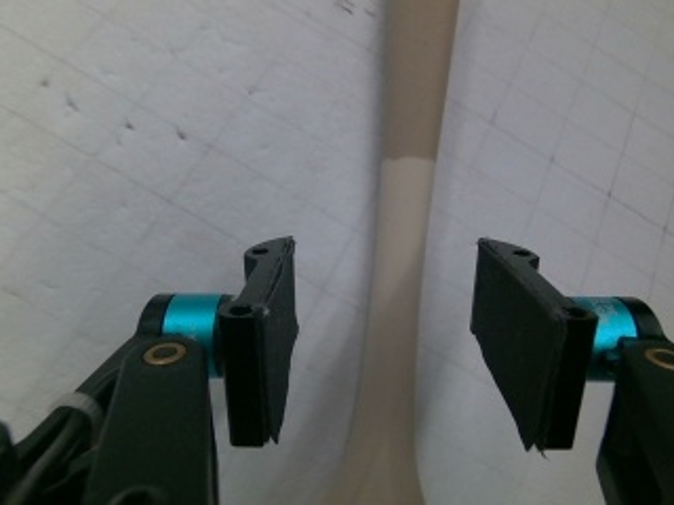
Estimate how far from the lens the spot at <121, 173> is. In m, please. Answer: I'd estimate 0.124 meters.
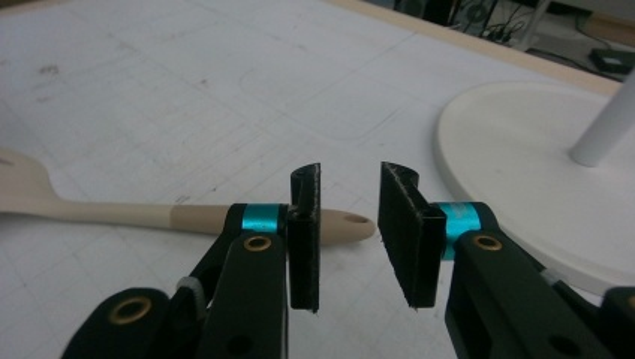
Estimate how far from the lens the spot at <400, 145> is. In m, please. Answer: I'd estimate 0.255 meters.
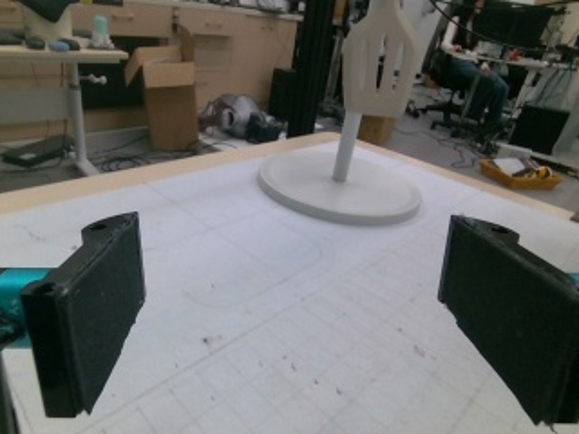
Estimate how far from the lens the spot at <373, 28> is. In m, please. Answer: I'd estimate 0.423 meters.
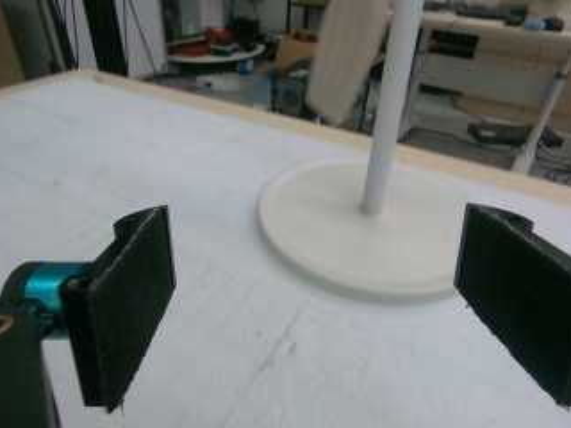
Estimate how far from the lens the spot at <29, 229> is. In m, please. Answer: I'd estimate 0.331 meters.
